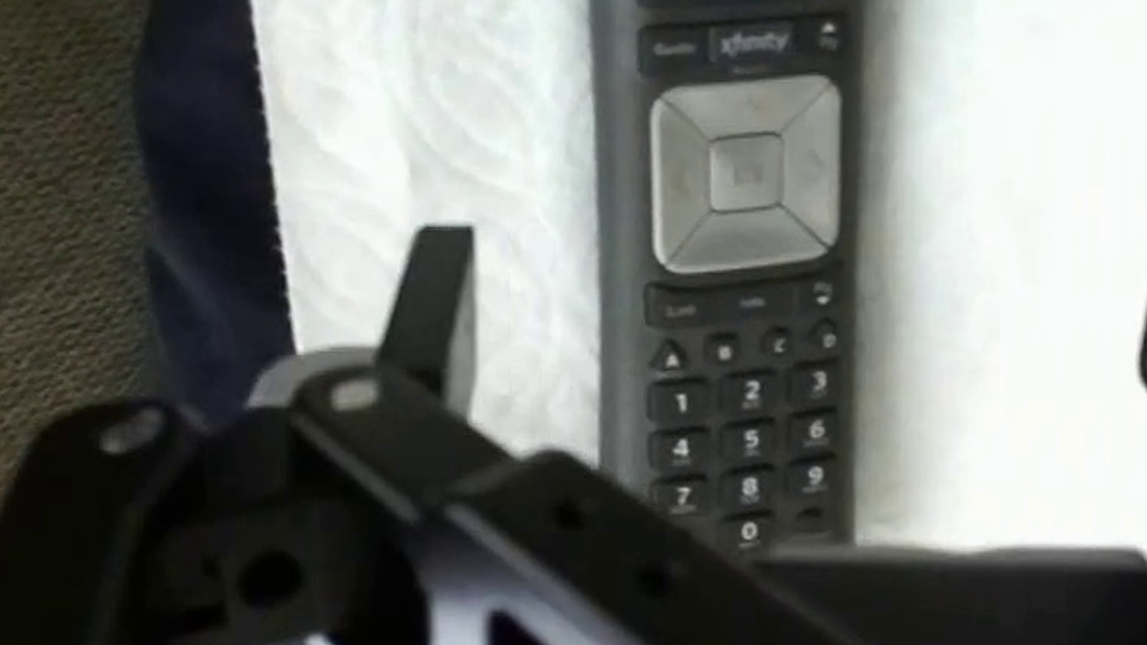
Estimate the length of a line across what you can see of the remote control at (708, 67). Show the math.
Real span ≈ 4.5 cm
Edges: (594, 67), (857, 67)
Span in pixels = 857 - 594 = 263 px
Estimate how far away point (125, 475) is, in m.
0.101
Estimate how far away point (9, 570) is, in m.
0.091
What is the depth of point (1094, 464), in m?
0.246
